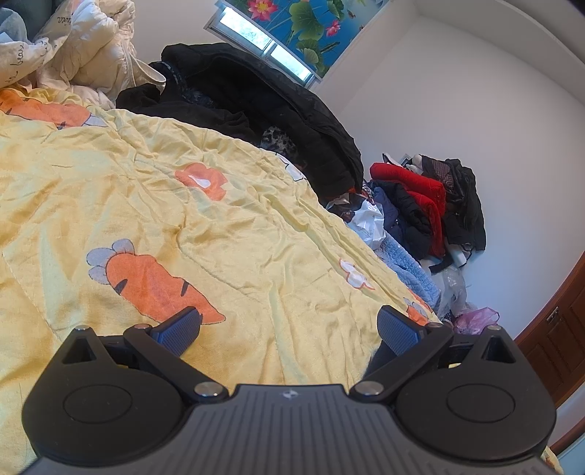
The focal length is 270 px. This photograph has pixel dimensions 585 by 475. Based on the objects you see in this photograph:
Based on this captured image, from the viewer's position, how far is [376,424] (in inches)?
1.82

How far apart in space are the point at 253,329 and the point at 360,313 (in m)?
0.16

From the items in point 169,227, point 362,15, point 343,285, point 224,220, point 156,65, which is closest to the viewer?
point 169,227

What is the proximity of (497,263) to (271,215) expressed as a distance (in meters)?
2.13

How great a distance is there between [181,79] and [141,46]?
1.23 m

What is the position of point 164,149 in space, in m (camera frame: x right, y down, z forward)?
(-0.182, -0.136, 0.352)

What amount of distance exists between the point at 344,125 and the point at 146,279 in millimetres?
2793

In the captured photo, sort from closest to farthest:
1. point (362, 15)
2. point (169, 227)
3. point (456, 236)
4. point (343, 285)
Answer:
point (169, 227) → point (343, 285) → point (456, 236) → point (362, 15)

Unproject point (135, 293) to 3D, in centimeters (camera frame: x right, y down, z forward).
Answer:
(-9.0, 3.0, 14.1)

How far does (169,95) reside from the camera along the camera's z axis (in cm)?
50.2

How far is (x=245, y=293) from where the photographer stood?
0.691ft

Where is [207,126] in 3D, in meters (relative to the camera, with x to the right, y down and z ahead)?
(-0.148, -0.211, 0.447)

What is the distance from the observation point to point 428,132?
2055 mm

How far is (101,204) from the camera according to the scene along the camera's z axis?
0.17 metres

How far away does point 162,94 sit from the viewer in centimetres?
47.0

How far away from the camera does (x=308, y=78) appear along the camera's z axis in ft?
7.04

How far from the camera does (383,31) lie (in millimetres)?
2043

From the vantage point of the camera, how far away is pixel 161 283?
161mm

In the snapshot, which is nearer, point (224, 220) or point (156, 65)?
point (224, 220)

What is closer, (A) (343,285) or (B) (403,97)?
(A) (343,285)

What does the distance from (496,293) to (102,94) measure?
2450 millimetres

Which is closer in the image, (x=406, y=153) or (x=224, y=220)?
(x=224, y=220)

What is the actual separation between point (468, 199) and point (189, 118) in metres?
1.72
